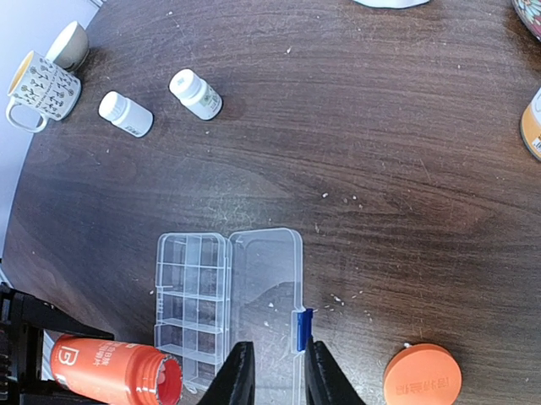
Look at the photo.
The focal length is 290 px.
- How far away does the point at [412, 105] sit from the point where this was shot?
A) 329 mm
B) 543 mm
C) 895 mm
D) 199 mm
- D
- Let me know the depth of the point at [341, 78].
A) 63 mm
B) 227 mm
C) 119 mm
D) 33 mm
- B
- Looking at this photo, would you say the point at [283, 125] is nearer to the camera than the point at [297, 380]?
A) Yes
B) No
- B
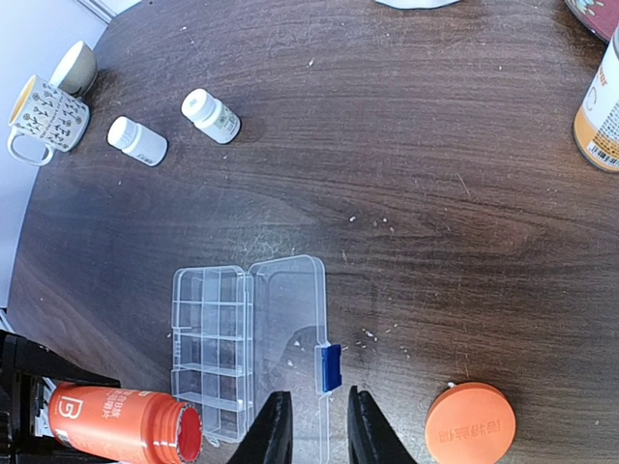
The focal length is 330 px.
- How far away does the point at [54, 338] sit from the point where this was shot?
A) 1362 mm
B) 332 mm
C) 673 mm
- B
- Let me know the depth of the point at [458, 77].
A) 211 mm
B) 100 mm
C) 145 mm
- A
- Looking at this photo, would you say the point at [114, 247] is nearer to the camera than the point at [182, 307]?
A) Yes
B) No
- B
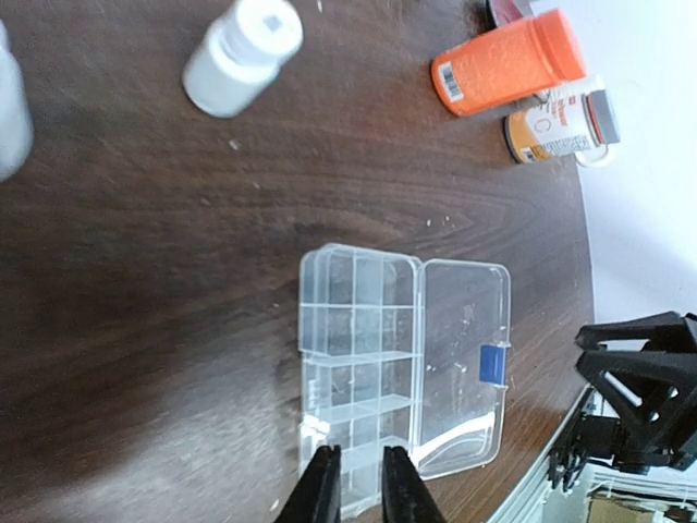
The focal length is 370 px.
- How far away does the point at [73, 52] sit from the point where this was shot?
A) 197 mm
B) 94 mm
- B
- Let me know the depth of the point at [410, 185].
A) 216 mm
B) 23 mm
C) 48 mm
D) 102 mm
- A
- Looking at this photo, would you say the point at [542, 372] is nearer to the camera than the point at [163, 44]?
A) No
B) Yes
- A
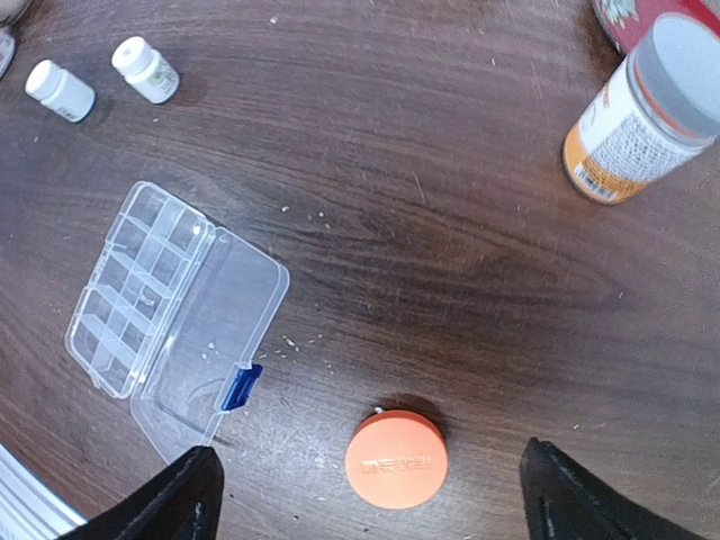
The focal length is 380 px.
- How far away does the point at [98, 506] sit from the point where this was shot?
A) 200 mm
B) 799 mm
C) 100 mm
D) 399 mm
- A
- Let me know the depth of the point at [476, 366].
A) 57 mm
B) 127 mm
C) 190 mm
D) 85 mm
- C
